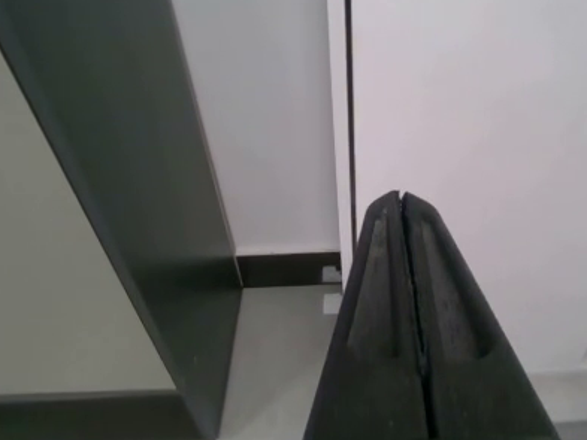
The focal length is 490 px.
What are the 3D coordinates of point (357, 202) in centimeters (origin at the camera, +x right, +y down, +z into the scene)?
(4.6, -1.3, 35.3)

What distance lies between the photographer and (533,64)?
27.9 cm

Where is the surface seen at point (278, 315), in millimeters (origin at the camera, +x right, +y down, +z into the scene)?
(-22, 146, 759)

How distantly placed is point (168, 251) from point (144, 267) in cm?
5.5

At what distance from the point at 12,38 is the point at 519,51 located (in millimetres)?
281

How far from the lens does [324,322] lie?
743 millimetres

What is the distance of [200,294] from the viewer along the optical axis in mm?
585

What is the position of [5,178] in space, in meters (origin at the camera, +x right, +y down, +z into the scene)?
(-0.187, -0.027, 0.350)

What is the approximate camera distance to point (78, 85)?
348mm

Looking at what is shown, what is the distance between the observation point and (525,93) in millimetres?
291

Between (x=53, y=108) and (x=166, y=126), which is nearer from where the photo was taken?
(x=53, y=108)

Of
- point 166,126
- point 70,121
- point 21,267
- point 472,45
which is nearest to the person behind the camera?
point 472,45

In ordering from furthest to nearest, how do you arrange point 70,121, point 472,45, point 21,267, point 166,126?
point 166,126 → point 21,267 → point 70,121 → point 472,45

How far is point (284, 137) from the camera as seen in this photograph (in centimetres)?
63.2

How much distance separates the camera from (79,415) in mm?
576

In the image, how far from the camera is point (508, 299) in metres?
0.418

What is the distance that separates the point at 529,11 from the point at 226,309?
547mm

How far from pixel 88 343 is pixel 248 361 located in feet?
0.901

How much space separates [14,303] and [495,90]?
1.346 feet

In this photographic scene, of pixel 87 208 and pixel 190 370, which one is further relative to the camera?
pixel 190 370

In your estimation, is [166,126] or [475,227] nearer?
[475,227]

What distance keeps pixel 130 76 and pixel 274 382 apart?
0.433 m

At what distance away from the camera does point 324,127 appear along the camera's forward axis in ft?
2.023
